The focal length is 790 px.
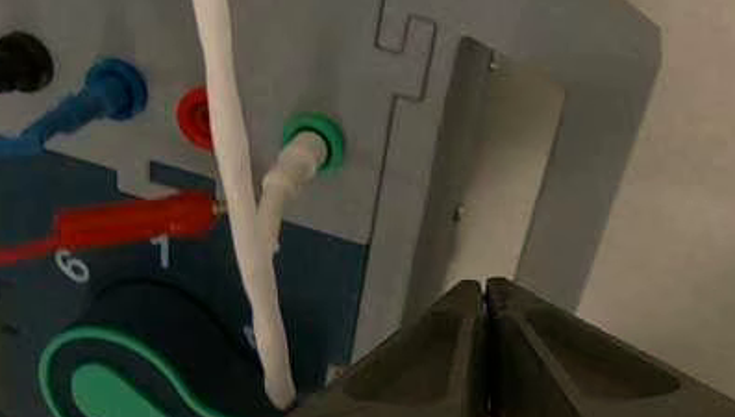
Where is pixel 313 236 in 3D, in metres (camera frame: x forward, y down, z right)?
(0.181, 0.006, -0.012)

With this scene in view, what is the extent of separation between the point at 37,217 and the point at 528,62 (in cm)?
13.1

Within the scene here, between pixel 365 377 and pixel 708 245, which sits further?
pixel 708 245

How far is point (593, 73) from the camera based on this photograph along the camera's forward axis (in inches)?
5.62

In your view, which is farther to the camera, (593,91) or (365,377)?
(593,91)

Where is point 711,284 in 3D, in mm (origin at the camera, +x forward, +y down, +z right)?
(251, 25, 113)

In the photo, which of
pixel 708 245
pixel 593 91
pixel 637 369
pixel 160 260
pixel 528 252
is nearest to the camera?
pixel 637 369

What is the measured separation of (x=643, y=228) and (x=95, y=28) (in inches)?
6.79

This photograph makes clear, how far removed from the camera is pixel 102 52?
175 mm

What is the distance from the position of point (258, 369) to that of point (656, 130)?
0.443ft

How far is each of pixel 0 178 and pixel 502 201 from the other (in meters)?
0.145

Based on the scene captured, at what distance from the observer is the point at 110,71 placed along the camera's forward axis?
173mm

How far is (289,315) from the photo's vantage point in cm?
19.5

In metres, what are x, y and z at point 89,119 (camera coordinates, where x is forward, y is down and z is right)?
(0.167, -0.019, -0.057)

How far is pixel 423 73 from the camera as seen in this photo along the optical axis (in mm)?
153

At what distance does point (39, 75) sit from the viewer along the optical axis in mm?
179

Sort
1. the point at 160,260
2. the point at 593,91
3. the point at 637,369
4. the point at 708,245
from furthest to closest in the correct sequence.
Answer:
the point at 708,245, the point at 160,260, the point at 593,91, the point at 637,369

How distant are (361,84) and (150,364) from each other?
0.270 ft

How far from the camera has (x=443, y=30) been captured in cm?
14.8

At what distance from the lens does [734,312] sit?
25.2 cm

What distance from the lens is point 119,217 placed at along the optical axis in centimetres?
15.7

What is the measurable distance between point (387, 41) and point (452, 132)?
0.026 metres

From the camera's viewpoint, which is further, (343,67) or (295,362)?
(295,362)
